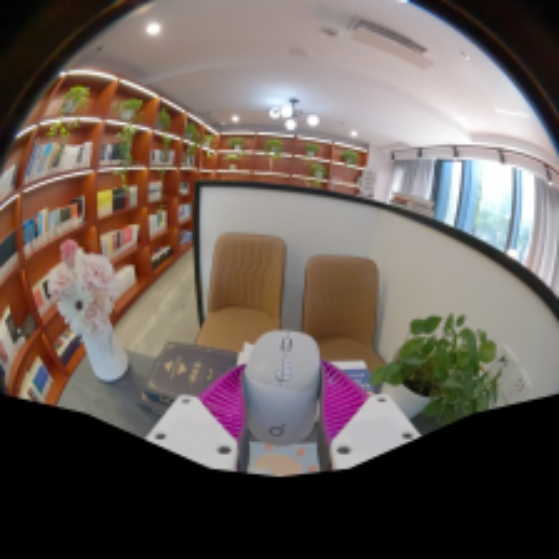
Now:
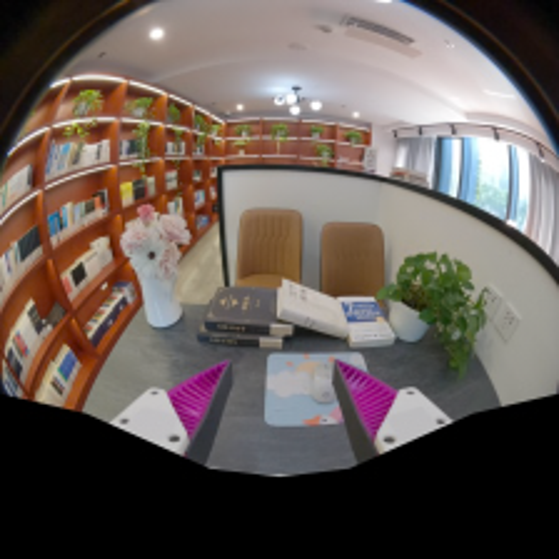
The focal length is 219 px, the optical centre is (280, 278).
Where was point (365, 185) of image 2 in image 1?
[360, 212]
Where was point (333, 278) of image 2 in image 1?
[316, 319]
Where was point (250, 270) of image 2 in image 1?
[224, 302]
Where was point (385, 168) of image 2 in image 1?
[382, 192]
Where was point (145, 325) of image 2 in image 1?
[91, 374]
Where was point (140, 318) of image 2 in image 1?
[87, 364]
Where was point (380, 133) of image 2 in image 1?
[377, 154]
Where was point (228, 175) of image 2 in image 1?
[206, 194]
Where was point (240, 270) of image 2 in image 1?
[213, 302]
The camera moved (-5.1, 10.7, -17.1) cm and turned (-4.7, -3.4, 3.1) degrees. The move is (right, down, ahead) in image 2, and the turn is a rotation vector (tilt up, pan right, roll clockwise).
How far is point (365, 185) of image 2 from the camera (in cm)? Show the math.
Match in image 1: (360, 212)
Lens distortion: too large to triangulate
Depth ≈ 133.6 cm
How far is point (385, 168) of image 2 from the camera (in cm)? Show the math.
Match in image 1: (382, 192)
Lens distortion: too large to triangulate
Depth ≈ 376.2 cm
